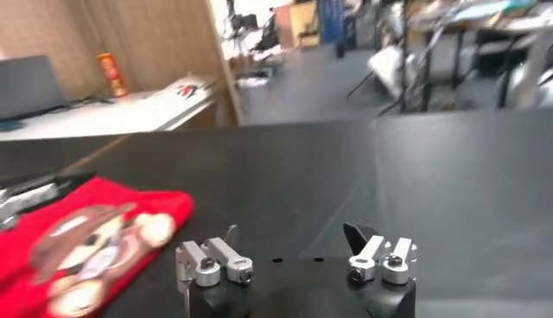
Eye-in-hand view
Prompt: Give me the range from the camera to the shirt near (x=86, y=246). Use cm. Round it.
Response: Roughly 32 cm.

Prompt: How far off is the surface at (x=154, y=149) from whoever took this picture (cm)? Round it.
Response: Roughly 68 cm.

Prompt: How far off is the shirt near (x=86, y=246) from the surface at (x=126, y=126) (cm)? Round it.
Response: Roughly 70 cm.

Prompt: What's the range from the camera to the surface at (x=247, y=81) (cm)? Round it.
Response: Roughly 481 cm.

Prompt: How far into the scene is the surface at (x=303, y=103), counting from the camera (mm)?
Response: Roughly 3424 mm.

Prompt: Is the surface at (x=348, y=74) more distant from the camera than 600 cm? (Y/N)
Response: N.

